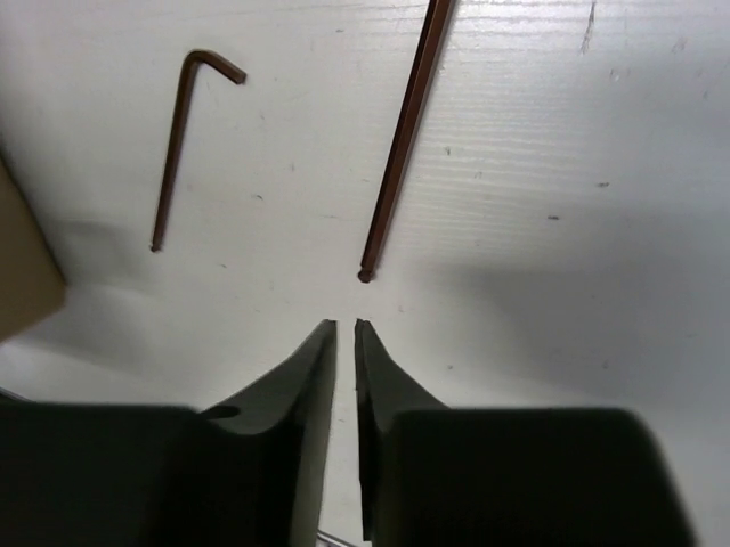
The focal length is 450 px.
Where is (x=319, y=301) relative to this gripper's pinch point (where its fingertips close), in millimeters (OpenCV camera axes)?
(-20, -4, 114)

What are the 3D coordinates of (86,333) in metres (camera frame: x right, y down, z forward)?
(-0.258, 0.049, 0.408)

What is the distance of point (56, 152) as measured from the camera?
308mm

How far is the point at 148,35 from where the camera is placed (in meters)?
0.23

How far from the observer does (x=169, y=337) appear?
35.1 centimetres

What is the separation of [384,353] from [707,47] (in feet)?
0.47

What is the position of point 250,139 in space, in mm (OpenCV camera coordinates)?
(-60, -74, 233)

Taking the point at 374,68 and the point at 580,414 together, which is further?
the point at 374,68

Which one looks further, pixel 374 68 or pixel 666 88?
pixel 374 68

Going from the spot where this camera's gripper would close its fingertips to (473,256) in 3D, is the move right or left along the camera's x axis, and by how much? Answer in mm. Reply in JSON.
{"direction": "right", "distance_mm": 57}

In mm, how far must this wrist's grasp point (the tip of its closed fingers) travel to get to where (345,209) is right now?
94

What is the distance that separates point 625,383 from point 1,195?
0.42 metres

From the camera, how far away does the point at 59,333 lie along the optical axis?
0.43m

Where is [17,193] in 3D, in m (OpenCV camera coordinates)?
(-0.268, -0.067, 0.341)

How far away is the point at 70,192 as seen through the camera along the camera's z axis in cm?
32.3

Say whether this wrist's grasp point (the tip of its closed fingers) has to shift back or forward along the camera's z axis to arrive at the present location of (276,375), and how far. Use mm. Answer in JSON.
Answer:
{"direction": "back", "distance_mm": 53}

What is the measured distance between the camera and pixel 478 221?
0.20m

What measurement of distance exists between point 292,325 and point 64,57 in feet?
0.69

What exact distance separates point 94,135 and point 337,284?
188 mm

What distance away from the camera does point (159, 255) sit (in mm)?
311

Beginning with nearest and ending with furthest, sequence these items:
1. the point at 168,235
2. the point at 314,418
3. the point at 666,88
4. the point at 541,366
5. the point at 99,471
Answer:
the point at 99,471, the point at 314,418, the point at 666,88, the point at 541,366, the point at 168,235

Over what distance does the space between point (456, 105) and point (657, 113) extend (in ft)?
0.23

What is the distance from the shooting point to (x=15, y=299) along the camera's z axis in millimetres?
338

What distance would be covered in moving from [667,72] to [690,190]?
0.04 m

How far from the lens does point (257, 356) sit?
0.31 m

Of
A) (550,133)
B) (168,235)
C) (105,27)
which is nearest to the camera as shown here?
(550,133)
